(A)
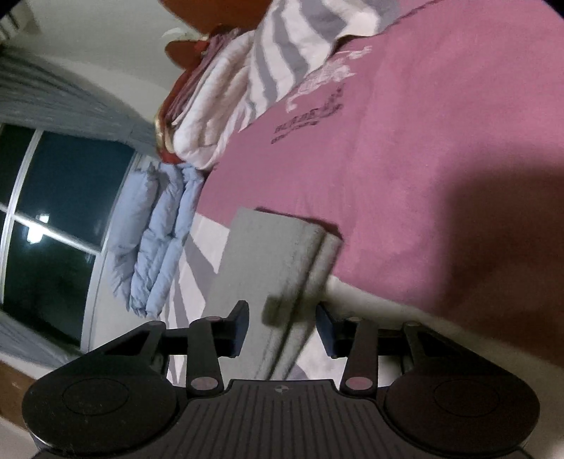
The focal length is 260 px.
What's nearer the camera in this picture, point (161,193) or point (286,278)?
Point (286,278).
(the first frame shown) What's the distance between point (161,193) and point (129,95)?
~49 inches.
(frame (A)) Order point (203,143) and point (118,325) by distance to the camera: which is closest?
Point (203,143).
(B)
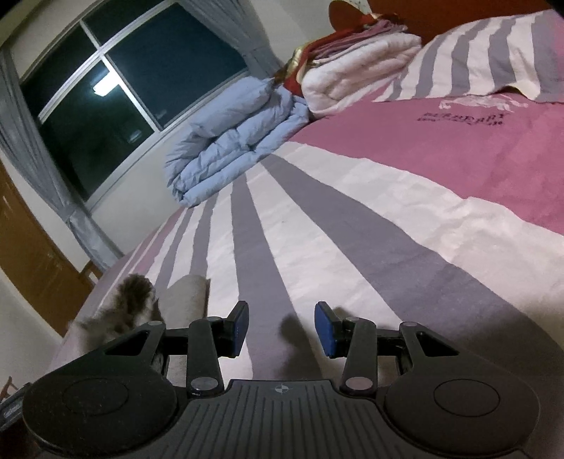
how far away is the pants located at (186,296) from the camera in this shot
~11 inches.
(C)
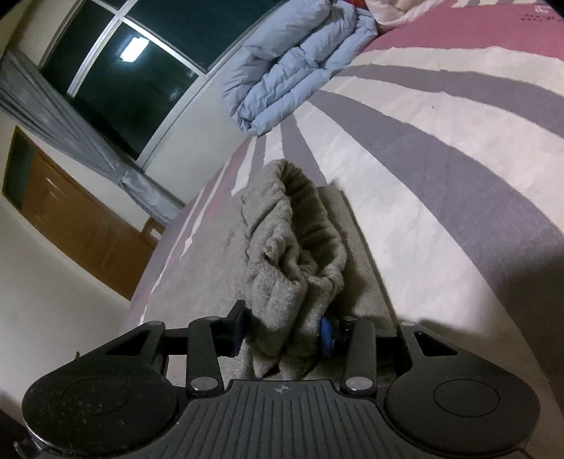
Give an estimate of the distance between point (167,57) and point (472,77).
~71 inches.
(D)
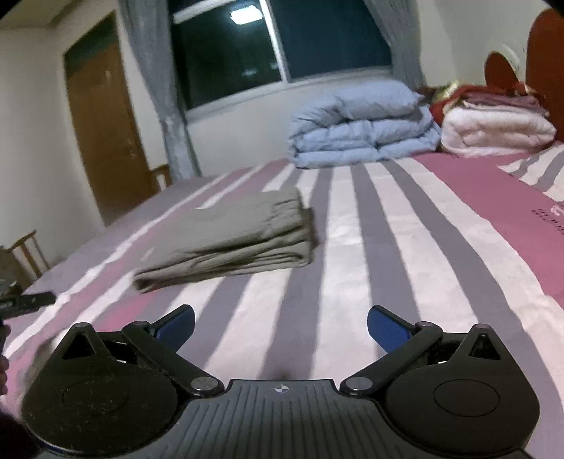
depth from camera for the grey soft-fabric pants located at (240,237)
~14 inches.
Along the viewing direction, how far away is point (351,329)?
~9 inches.
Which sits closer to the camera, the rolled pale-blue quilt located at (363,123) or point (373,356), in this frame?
Point (373,356).
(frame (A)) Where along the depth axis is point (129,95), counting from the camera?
~54 inches.
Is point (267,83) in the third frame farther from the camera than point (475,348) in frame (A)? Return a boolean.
True
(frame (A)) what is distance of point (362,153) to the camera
~7 inches.
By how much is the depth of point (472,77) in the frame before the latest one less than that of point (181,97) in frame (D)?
58 inches.
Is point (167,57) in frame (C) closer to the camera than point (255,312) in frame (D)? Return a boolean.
False
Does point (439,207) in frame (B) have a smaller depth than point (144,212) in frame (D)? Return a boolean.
True
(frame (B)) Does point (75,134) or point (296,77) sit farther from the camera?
Point (75,134).
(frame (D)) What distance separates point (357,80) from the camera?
~58 inches.
